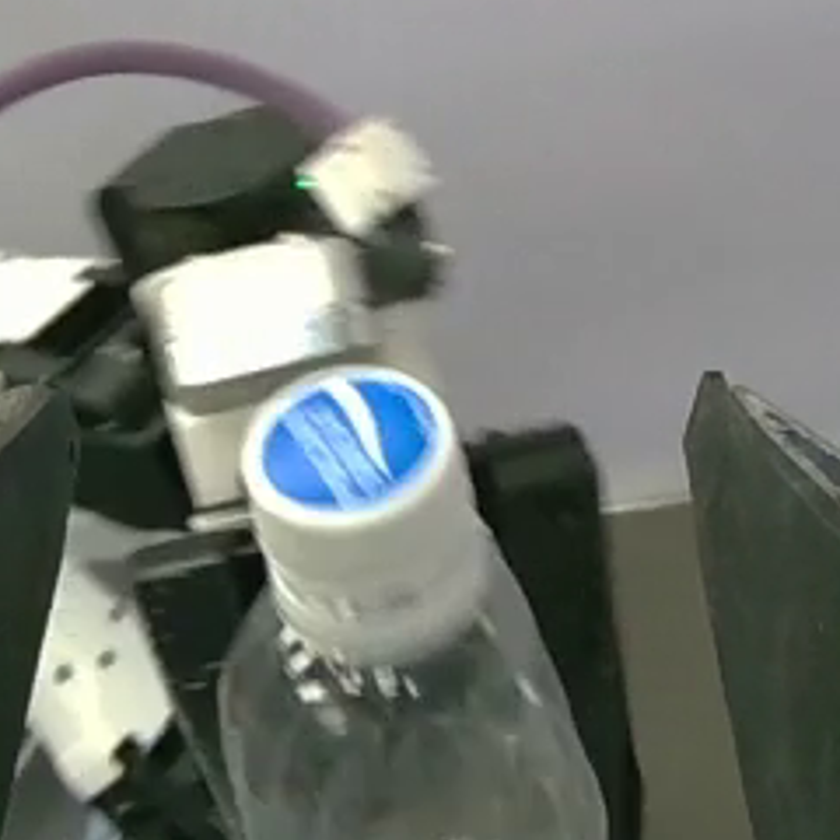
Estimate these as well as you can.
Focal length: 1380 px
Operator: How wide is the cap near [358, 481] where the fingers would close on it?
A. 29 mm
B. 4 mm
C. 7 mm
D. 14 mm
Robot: A.
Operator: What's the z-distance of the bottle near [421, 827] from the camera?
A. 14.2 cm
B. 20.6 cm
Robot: B.
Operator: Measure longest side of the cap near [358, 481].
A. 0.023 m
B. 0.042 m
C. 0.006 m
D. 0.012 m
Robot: B.
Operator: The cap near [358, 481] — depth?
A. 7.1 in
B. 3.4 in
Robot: A.
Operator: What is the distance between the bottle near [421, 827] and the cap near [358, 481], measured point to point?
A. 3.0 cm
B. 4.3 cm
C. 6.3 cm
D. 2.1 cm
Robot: C.
